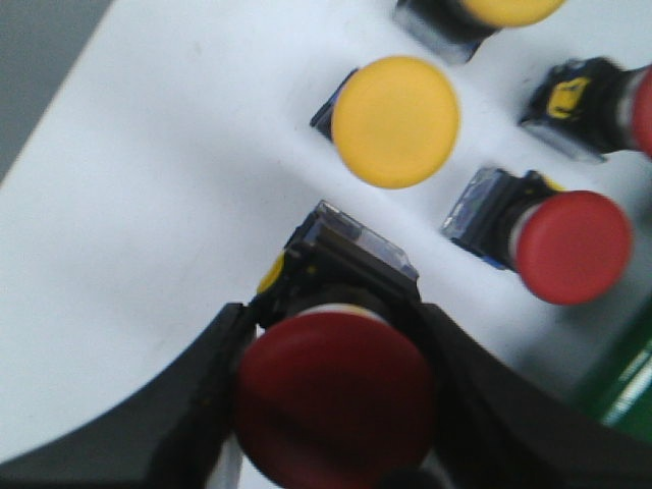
What distance separates the yellow button at pixel x=394, y=124 from the red button at pixel x=574, y=249, in inches? Roughly is fine.
Answer:
3 inches
What's the range from the camera to the red button at pixel x=574, y=249, in inches? Roughly is fine.
Answer:
6 inches
depth from camera for the yellow button at pixel x=394, y=124
Measure in inches. Roughly is fine.
Answer:
6 inches
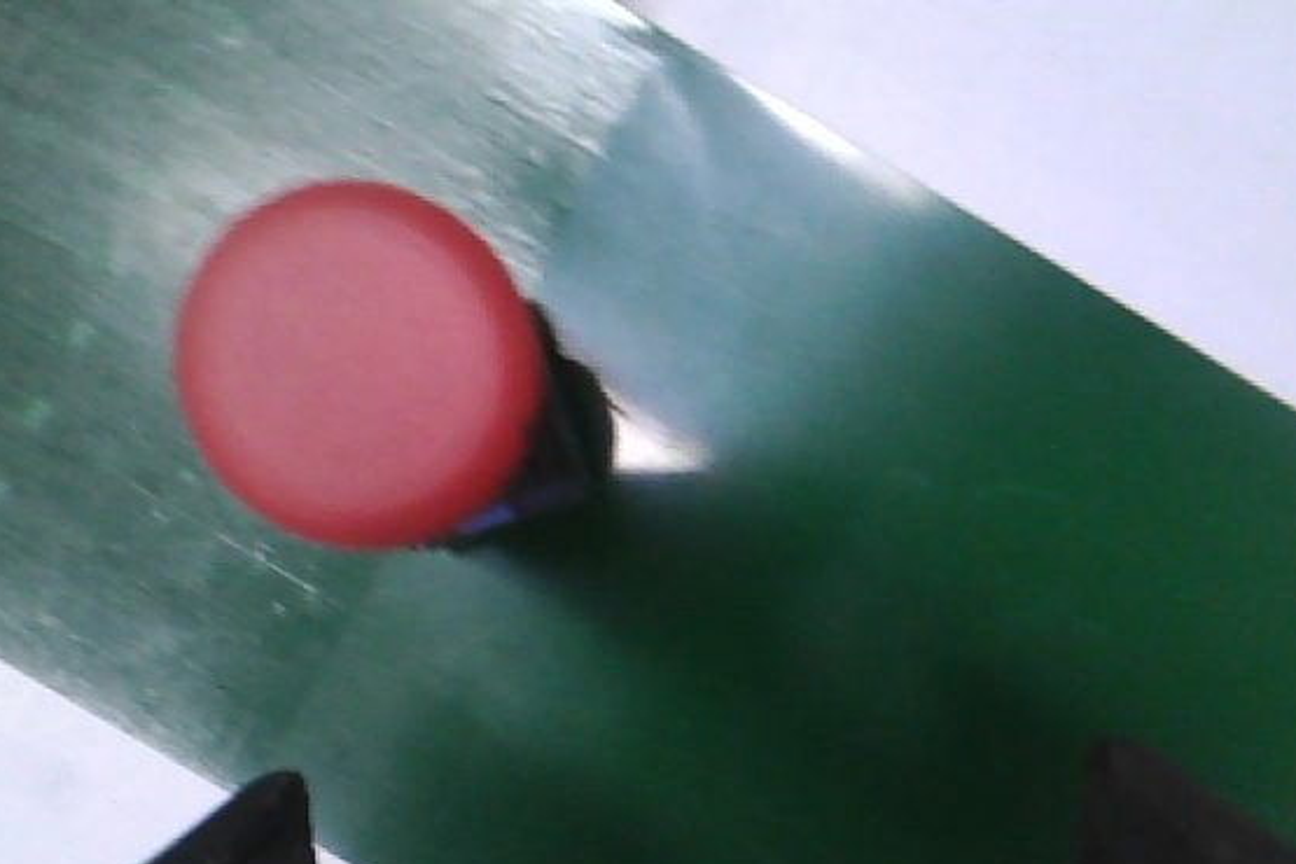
What's the range from the camera to the red button at pixel x=360, y=363, in inches? Roughly is fine.
Answer:
4 inches
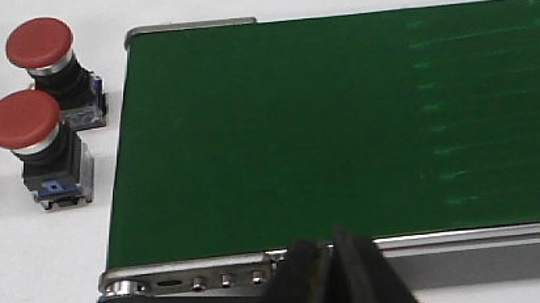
What's the range from the camera to the red button at pixel x=39, y=43, in inches? Roughly is fine.
Answer:
15 inches
